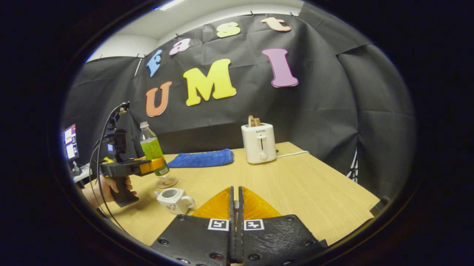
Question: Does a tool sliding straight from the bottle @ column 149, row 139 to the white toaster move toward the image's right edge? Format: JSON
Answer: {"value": "yes"}

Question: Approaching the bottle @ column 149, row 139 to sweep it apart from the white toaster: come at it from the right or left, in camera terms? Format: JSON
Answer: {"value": "right"}

